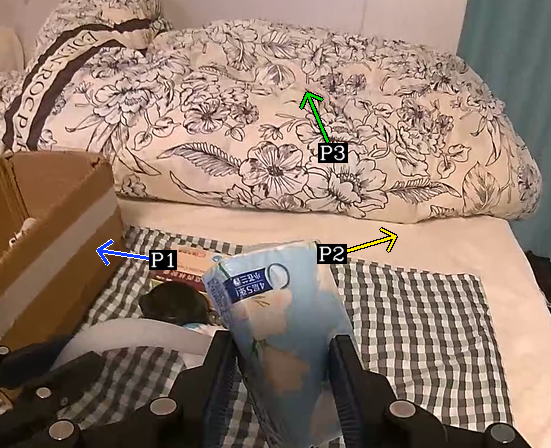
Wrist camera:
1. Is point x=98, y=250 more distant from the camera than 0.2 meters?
yes
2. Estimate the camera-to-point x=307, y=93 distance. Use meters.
about 0.604 meters
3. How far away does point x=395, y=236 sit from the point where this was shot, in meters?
about 0.530 meters
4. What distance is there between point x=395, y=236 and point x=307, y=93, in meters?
about 0.299 meters
